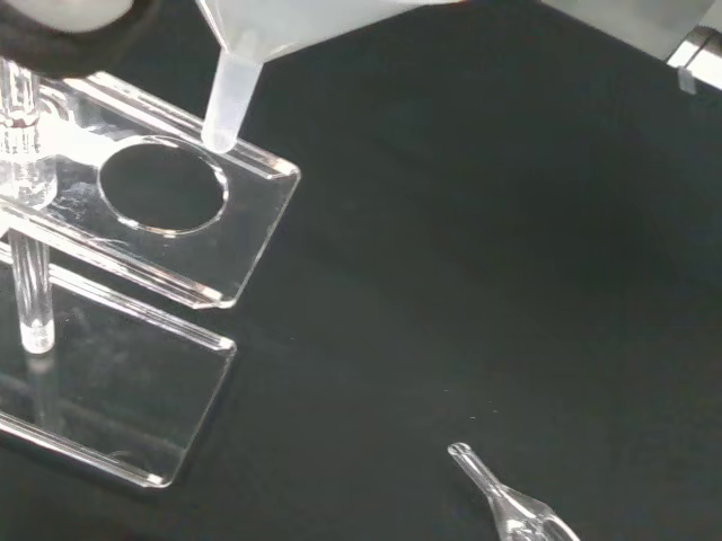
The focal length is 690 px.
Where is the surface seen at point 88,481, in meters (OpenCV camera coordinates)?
(-0.141, 0.108, 0.357)

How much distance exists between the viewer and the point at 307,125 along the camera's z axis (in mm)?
553

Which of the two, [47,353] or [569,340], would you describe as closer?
[47,353]

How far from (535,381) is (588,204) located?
0.663 ft

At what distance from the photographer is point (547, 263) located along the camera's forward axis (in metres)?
0.553

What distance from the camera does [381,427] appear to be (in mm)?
426

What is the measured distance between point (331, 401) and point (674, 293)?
12.79 inches

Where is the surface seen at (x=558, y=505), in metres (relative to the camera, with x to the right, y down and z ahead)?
(0.122, 0.147, 0.435)

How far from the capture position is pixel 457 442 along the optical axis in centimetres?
43.7

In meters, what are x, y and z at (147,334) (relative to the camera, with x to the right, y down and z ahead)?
(-0.129, 0.037, 0.410)

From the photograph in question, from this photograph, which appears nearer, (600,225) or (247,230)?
(247,230)

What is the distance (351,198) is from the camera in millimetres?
524

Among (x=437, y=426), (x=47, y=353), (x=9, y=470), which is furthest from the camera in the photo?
(x=437, y=426)

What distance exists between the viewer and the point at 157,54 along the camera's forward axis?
543mm

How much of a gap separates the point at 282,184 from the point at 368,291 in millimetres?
215

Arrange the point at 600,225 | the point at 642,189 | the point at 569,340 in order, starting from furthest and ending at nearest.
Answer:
the point at 642,189
the point at 600,225
the point at 569,340

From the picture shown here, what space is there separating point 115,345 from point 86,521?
9.8 cm

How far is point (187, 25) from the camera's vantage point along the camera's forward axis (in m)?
0.572

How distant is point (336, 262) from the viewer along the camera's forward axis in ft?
1.595

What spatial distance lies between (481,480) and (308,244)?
0.642 ft

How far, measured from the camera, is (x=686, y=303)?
1.899ft

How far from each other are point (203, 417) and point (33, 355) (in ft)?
0.323

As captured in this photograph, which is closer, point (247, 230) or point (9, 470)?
point (247, 230)
